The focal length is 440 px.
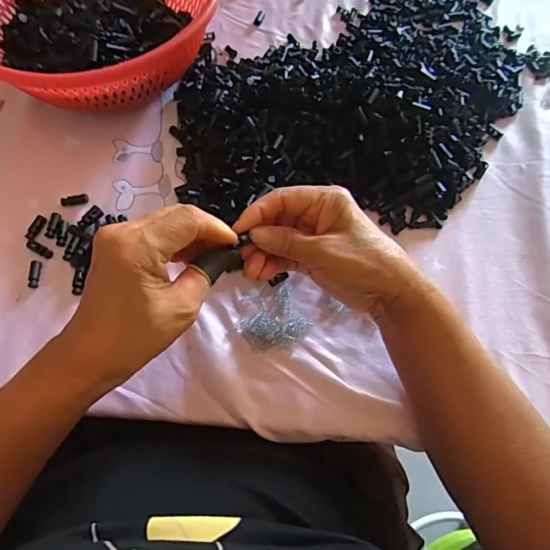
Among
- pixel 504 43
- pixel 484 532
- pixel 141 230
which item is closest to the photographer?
pixel 141 230

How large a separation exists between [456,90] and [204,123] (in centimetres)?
25.5

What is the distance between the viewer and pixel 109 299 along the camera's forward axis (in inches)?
10.02

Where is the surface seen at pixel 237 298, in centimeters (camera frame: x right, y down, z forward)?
(-3.4, 2.1, 38.8)

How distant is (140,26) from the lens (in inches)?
17.54

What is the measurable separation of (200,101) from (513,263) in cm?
34.2

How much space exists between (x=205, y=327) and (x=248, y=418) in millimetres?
84

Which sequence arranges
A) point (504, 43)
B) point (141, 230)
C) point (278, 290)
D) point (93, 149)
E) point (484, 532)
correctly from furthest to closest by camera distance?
point (504, 43), point (93, 149), point (278, 290), point (484, 532), point (141, 230)

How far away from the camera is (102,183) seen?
0.44 meters

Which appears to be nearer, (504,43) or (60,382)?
(60,382)

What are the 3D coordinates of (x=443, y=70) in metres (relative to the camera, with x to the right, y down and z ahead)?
(0.170, -0.207, 0.441)

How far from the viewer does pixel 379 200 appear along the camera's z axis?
0.42 m

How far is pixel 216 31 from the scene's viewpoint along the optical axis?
1.715 ft

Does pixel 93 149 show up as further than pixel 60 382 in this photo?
Yes

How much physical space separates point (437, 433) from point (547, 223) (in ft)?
0.77

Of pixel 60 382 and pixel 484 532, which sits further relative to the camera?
pixel 484 532

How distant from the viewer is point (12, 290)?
1.283 ft

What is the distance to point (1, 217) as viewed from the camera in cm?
41.9

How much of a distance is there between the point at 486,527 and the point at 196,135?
407 mm

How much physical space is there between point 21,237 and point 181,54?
0.750 ft

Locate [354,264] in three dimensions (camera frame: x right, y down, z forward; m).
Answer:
(0.054, -0.007, 0.298)

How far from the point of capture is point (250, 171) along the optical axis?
0.41 m

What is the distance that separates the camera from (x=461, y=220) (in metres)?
0.42
